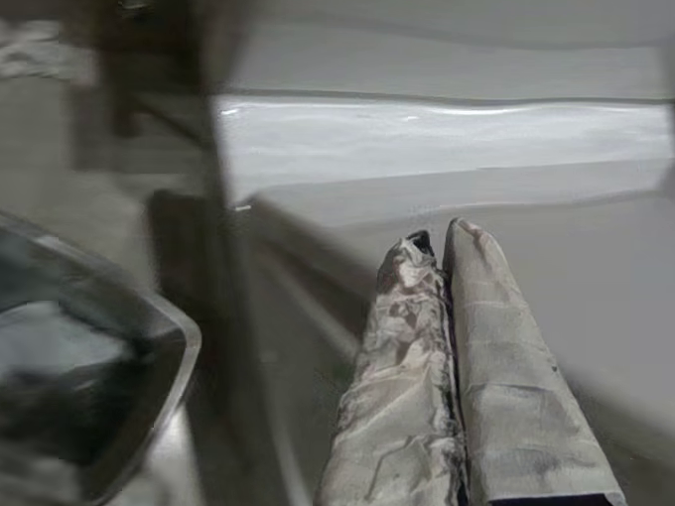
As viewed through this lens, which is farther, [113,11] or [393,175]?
[113,11]

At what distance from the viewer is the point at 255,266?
416 millimetres

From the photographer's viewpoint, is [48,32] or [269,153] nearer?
[269,153]

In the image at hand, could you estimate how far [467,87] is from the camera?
1.493 feet

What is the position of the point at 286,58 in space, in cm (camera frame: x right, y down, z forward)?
(-2.9, -11.6, 39.6)

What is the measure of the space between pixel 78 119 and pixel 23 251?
316mm

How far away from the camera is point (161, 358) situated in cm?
53.0

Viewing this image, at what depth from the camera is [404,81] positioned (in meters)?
0.435

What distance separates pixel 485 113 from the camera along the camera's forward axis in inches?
19.34

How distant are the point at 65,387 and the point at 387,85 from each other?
36.4 cm

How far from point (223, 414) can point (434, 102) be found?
1.450 ft

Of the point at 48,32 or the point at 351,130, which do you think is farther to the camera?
the point at 48,32

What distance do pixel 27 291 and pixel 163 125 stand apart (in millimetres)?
367

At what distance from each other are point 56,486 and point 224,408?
276mm

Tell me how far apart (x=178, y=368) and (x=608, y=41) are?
1.286ft

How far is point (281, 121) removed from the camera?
448 mm

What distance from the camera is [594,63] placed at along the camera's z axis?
43.5 centimetres

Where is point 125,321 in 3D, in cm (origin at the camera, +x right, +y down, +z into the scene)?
(-17.3, 5.7, 54.6)

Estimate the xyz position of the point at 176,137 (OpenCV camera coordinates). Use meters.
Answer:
(-0.203, -0.148, 0.857)

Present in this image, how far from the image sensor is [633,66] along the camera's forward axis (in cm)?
45.1

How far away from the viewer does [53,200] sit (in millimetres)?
744
